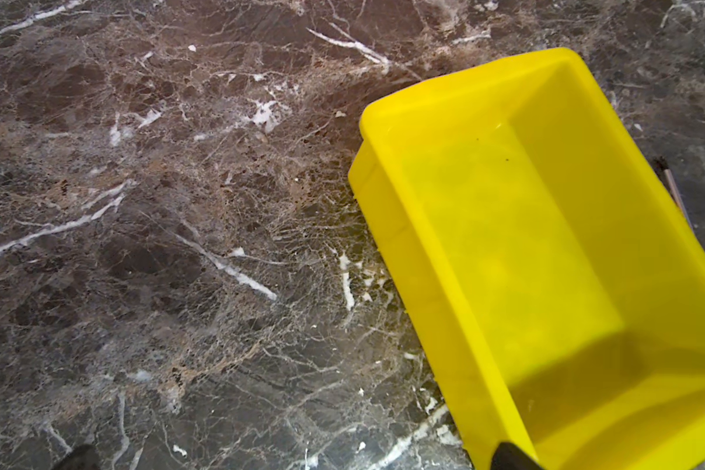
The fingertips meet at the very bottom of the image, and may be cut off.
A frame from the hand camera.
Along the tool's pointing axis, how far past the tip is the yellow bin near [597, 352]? 16 cm.
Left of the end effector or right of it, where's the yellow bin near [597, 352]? Right.
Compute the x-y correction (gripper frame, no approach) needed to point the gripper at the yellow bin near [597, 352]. 23 cm to the right; 11 cm down.
